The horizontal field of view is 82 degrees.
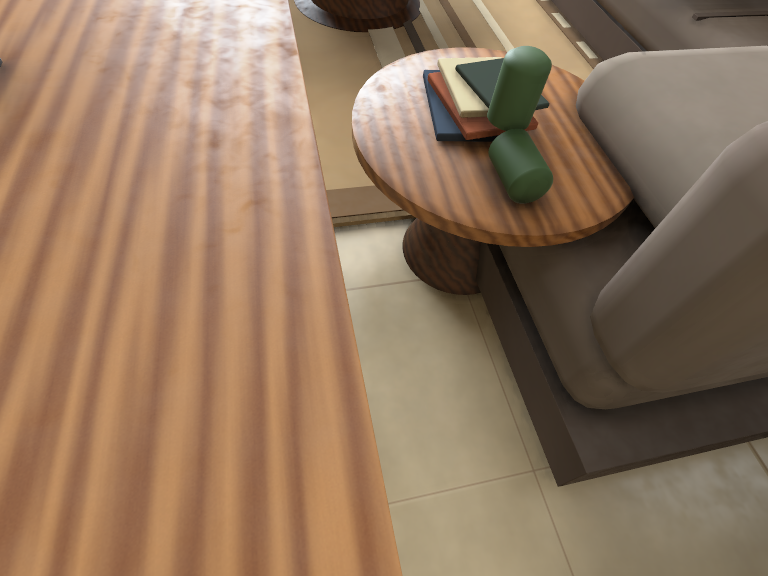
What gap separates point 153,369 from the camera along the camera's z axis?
32.6cm

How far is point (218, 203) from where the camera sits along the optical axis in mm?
422

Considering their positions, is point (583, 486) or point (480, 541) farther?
point (583, 486)

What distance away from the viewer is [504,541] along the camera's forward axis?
38.87 inches

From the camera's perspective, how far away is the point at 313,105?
1794mm

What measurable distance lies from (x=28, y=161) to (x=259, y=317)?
30.3 cm

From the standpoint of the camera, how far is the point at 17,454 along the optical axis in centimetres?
28.8

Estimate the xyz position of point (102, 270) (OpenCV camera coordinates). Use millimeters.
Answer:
(-238, -15, 371)

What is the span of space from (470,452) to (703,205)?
0.76m

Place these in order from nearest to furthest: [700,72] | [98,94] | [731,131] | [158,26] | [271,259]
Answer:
[271,259]
[98,94]
[158,26]
[731,131]
[700,72]

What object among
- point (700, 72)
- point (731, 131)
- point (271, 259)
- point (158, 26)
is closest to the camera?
point (271, 259)

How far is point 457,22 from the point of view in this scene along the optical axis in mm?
2258

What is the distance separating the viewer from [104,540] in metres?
0.27

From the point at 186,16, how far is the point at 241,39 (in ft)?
0.32

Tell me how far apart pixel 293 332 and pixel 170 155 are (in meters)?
0.25

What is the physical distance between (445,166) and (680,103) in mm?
486

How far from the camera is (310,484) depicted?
0.29 metres

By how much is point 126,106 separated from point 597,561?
1217 millimetres

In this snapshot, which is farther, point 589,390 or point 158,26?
point 589,390

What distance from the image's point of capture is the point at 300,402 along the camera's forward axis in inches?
12.59

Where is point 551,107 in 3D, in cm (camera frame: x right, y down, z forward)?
(41.9, -45.2, 109.9)

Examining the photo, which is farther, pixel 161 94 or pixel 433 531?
pixel 433 531

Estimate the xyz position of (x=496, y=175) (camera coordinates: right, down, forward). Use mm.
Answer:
(242, -242, 943)
